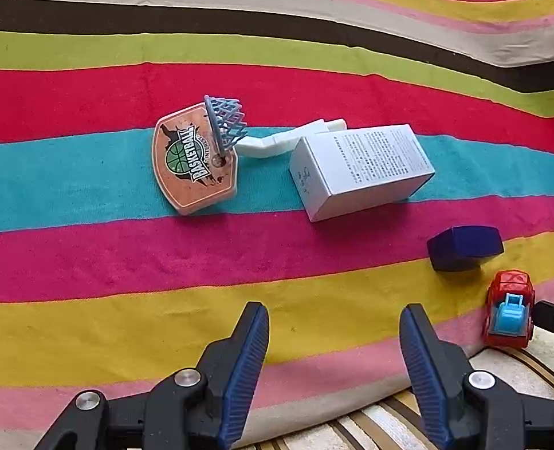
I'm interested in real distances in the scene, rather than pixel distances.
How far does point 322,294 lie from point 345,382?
0.171 feet

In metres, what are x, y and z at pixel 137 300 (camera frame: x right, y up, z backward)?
(-0.074, -0.039, -0.174)

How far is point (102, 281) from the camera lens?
6.79 inches

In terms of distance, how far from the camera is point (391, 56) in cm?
32.4

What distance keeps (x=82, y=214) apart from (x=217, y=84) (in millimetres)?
136

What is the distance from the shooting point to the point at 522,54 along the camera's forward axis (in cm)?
39.0

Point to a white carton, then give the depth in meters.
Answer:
(362, 170), 0.198 meters

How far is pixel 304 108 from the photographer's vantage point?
259 mm

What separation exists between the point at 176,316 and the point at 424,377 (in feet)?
0.428

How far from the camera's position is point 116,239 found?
18.4cm

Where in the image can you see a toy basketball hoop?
(197, 161)

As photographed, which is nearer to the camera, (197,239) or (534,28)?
(197,239)

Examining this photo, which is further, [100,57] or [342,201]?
[100,57]

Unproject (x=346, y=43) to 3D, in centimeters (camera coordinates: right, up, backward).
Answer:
(6.4, 18.0, -31.3)

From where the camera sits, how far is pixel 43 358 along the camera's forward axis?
0.147 m

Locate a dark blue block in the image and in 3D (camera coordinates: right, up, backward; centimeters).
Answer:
(466, 246), at (12.1, -1.5, -20.5)

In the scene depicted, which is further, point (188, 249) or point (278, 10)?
point (278, 10)

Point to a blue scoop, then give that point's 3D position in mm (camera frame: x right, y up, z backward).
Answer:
(508, 316), at (140, -58, -178)

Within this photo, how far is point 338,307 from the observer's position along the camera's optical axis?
197 mm

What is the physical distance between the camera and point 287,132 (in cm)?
22.5

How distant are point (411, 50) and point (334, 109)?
0.543 ft
